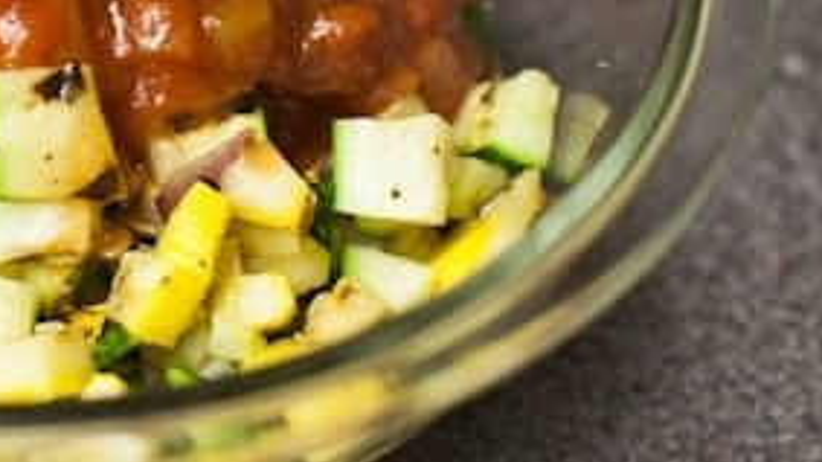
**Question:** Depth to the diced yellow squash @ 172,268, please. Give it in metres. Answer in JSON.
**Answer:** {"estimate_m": 0.464}

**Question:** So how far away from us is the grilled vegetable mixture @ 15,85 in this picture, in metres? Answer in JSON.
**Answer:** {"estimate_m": 0.467}

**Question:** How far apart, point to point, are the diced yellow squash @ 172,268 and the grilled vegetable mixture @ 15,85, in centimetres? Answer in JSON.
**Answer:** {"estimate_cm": 3.4}

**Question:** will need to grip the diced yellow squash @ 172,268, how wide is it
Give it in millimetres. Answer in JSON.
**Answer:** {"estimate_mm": 13}

